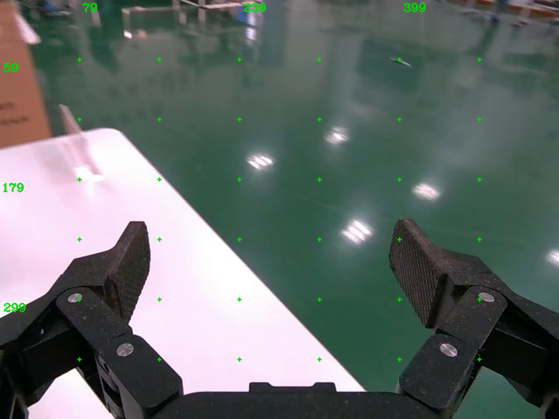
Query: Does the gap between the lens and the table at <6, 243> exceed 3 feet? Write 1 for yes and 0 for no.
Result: 0
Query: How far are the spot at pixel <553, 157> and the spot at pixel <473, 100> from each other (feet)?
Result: 2.5 feet
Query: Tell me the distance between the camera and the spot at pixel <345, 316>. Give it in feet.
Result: 4.9 feet
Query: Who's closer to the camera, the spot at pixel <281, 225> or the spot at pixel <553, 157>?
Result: the spot at pixel <281, 225>
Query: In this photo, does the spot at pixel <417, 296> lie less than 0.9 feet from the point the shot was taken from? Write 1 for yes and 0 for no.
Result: 1
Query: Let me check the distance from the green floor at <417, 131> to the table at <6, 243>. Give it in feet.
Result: 8.2 feet
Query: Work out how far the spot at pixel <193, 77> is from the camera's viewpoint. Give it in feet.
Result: 9.8 feet
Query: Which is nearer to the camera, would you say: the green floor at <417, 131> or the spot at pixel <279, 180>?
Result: the spot at pixel <279, 180>
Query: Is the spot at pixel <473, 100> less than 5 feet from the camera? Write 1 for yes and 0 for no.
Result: 0
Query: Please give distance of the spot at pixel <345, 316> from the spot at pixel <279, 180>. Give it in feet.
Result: 2.8 feet
